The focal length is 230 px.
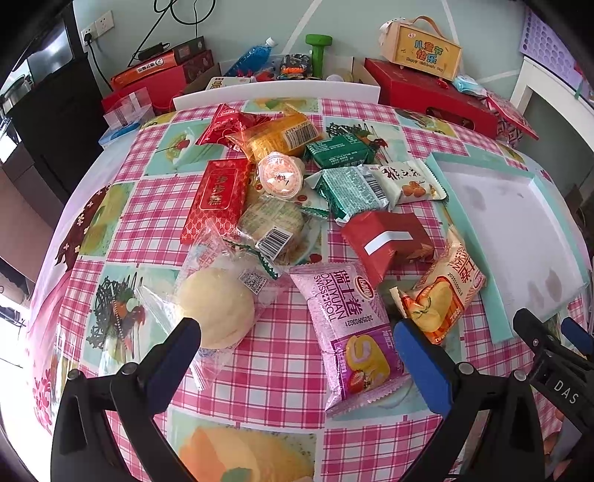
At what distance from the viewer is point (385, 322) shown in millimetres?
138

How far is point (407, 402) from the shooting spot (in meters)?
0.13

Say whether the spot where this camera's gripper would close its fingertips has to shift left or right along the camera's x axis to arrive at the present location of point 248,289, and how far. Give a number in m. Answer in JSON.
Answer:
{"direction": "left", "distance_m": 0.031}

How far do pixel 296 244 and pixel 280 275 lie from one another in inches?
1.14

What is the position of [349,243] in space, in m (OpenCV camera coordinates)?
(0.043, -0.010, 0.179)

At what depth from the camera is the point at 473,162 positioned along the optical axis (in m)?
0.23

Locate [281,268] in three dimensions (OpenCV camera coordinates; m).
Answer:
(-0.012, 0.011, 0.189)

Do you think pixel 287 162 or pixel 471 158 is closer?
pixel 287 162

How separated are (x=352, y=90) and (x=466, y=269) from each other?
0.37 metres

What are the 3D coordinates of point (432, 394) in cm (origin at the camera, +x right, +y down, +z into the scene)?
(5.1, 5.2, 6.2)

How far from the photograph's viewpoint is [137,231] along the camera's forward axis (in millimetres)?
214

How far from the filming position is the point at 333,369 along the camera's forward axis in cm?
12.6

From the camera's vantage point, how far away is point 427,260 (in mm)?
183

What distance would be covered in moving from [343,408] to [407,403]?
6.0cm

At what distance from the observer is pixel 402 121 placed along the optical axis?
29.8cm

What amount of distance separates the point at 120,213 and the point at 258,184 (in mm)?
190

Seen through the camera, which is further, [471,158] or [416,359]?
[471,158]

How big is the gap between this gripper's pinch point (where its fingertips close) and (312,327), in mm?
42

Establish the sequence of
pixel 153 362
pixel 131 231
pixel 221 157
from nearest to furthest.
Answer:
pixel 153 362, pixel 131 231, pixel 221 157

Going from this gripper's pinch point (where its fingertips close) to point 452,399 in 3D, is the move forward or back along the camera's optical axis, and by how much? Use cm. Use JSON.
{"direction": "back", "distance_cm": 8.0}

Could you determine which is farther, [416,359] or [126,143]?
[126,143]

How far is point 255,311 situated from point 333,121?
0.930ft

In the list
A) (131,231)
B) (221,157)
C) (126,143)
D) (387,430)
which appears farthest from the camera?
(126,143)

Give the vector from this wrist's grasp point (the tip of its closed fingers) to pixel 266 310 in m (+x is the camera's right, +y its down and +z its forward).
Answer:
(-0.023, 0.008, 0.043)

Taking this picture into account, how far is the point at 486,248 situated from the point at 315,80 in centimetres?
37.9

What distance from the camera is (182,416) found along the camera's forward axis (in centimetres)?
12.9

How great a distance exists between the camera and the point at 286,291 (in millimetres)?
180
